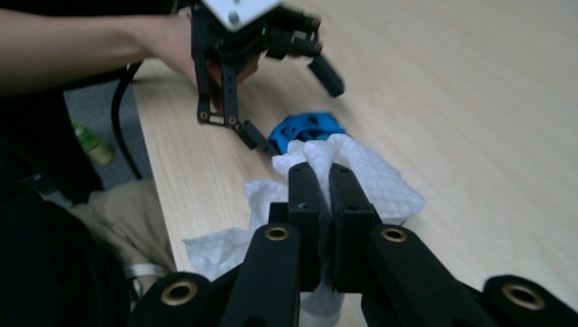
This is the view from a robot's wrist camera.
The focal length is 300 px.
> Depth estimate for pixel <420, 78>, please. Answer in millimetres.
336mm
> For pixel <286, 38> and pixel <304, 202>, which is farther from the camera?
Pixel <286, 38>
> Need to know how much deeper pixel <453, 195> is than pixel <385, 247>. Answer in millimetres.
185mm
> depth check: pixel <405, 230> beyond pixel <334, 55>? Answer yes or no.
No
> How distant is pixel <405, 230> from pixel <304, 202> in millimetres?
25mm
